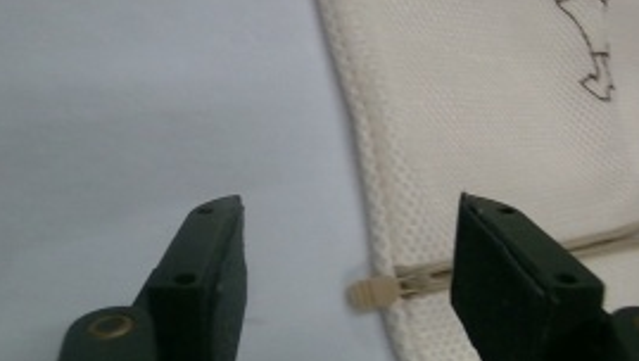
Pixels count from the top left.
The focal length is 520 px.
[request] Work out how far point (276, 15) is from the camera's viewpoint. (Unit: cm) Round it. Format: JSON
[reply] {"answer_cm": 19}
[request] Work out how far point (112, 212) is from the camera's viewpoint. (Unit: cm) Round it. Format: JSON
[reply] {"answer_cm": 14}
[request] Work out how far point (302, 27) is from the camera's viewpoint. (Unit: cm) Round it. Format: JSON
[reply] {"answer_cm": 20}
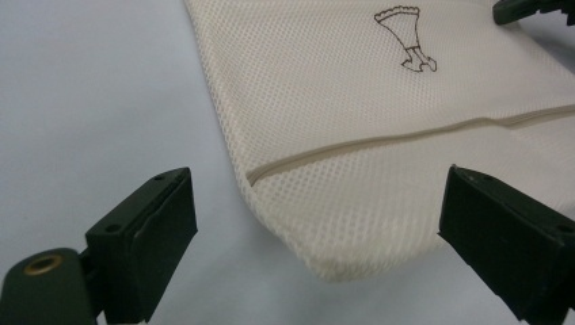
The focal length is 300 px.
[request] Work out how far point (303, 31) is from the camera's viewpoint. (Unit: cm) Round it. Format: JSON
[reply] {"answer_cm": 26}
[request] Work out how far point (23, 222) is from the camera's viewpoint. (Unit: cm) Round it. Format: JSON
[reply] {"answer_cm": 14}
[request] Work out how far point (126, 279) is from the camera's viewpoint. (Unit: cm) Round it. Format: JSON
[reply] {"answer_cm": 6}
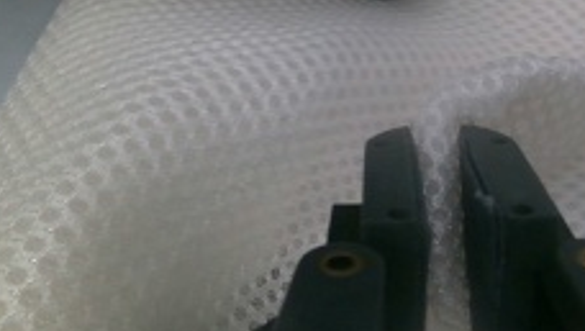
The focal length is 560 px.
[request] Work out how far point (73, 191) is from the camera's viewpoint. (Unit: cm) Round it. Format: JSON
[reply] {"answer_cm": 11}
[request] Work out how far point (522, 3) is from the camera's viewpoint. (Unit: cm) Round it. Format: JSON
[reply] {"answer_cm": 17}
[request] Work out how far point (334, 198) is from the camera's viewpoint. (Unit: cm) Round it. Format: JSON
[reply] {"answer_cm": 14}
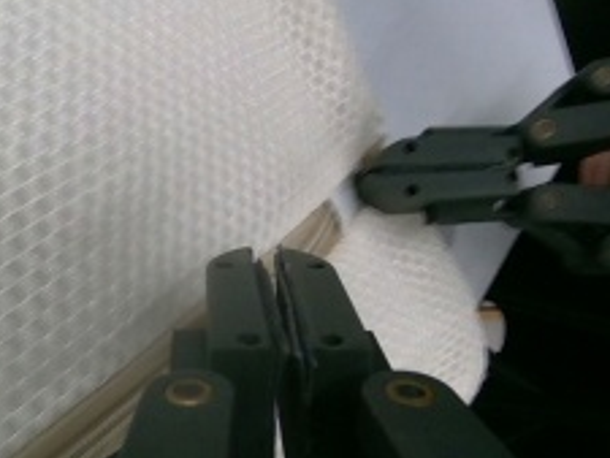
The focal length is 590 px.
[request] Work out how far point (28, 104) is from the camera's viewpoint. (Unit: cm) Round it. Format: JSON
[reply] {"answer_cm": 10}
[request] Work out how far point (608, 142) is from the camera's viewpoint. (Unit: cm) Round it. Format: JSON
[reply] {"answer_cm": 17}
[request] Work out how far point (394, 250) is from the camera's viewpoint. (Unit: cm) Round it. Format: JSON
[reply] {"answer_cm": 18}
